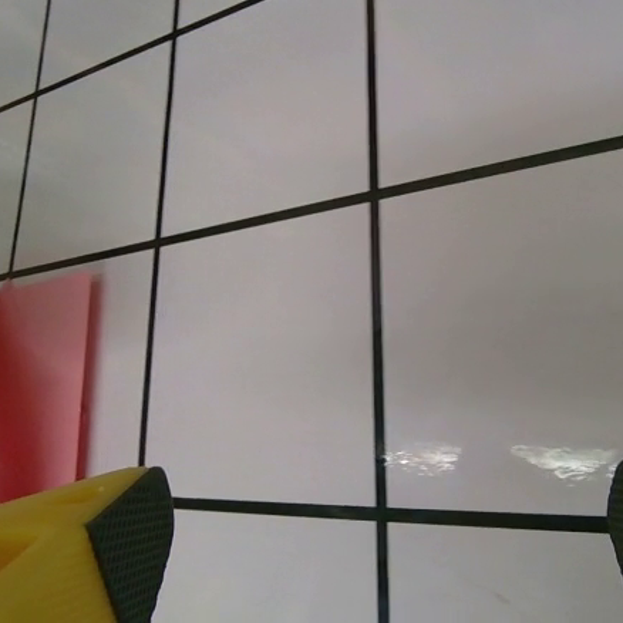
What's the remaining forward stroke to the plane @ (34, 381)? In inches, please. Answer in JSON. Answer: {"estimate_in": 5.3}
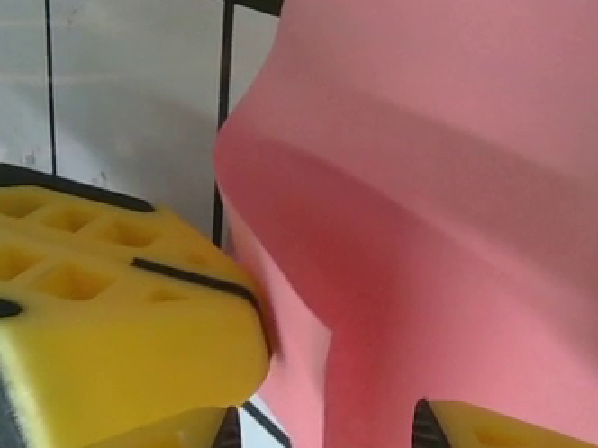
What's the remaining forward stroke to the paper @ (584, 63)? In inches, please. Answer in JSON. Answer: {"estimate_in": 1.0}
